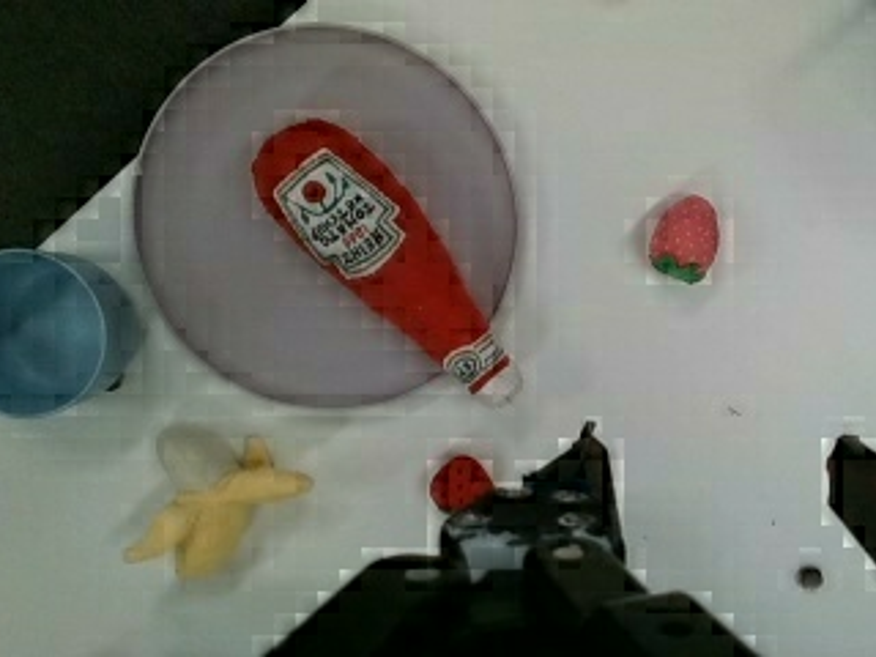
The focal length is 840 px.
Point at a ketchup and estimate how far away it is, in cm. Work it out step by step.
Pixel: (384, 269)
Edge pixels: (275, 136), (505, 367)
Size in pixels = sqrt((505 - 275)**2 + (367 - 136)**2) = 326 px
True size ~ 19.1 cm
Distance from the camera = focal length * true size / size in pixels = 840 * 19.1 / 326 = 49.2 cm
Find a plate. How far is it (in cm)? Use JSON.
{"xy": [214, 316], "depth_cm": 53.3}
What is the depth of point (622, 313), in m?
0.548
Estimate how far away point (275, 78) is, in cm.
52.1
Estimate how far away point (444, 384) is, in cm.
54.7
